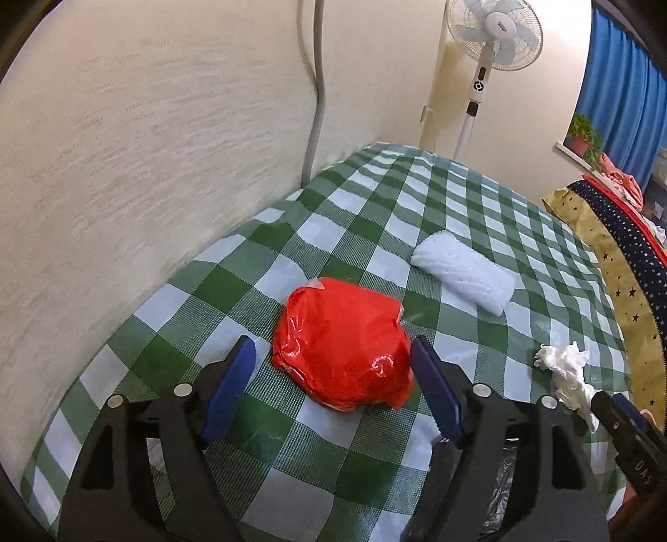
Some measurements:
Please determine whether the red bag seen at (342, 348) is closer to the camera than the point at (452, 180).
Yes.
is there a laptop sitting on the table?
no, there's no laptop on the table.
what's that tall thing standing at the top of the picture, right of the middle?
a white electric fan
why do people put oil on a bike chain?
oil cuts down friction and helps keep the chain from wearing out or rusting.
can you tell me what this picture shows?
a gripper is reaching over a table with a green and white checked cover, with a red plastic-wrapped bundle, a folded white sheet and a crumpled white piece on it, and a fan and blue curtain behind.
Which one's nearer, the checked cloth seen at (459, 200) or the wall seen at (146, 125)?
wall
